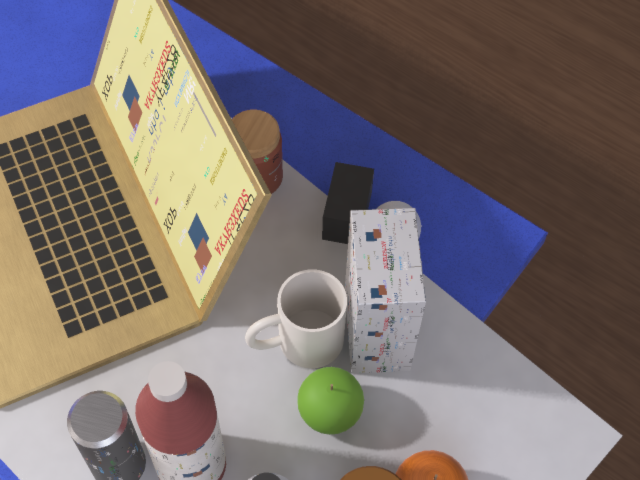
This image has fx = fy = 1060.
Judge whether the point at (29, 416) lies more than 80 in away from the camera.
nope

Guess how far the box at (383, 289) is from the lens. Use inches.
around 37.9 in

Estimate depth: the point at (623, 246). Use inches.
around 83.7 in

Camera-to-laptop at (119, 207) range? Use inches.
around 46.3 in

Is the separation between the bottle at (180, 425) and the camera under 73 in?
yep

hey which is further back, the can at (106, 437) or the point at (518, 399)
the point at (518, 399)

